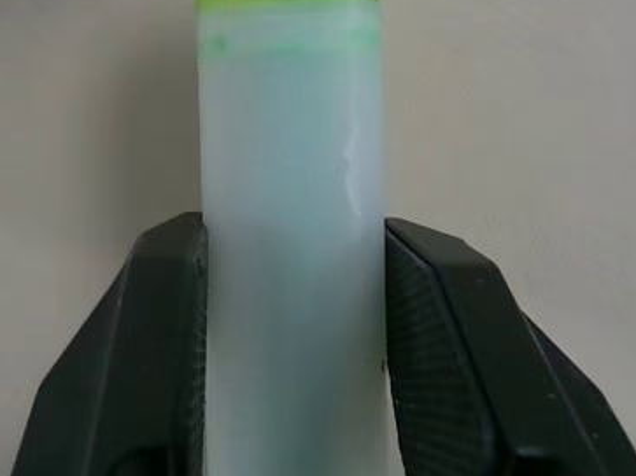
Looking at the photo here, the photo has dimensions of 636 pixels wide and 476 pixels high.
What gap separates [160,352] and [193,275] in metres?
0.011

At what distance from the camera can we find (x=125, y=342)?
0.227ft

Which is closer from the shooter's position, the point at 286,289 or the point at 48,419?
the point at 48,419

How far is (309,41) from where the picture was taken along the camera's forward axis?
3.35 inches

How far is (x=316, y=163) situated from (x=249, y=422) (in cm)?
3.6

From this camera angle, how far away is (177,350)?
0.068 metres

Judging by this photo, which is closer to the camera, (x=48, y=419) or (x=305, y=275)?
(x=48, y=419)

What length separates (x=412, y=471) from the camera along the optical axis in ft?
0.280

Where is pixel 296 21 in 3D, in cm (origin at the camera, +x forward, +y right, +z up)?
(8.5, -0.3, 2.7)

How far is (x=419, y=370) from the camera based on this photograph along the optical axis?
81 mm

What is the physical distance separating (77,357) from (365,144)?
0.045m

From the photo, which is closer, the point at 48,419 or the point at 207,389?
the point at 48,419

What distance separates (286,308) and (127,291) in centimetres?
2.4

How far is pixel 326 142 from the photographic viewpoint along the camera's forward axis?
0.287ft

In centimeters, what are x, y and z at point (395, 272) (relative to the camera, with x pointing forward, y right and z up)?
(9.0, 1.0, -0.4)

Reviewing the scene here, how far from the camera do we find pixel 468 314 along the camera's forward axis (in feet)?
0.240

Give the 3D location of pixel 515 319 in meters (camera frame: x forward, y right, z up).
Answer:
(0.073, 0.020, -0.008)

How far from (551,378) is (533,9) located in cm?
8.0

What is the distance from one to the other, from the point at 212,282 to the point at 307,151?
0.071ft

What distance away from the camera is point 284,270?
0.089m

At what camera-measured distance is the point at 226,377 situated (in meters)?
0.093
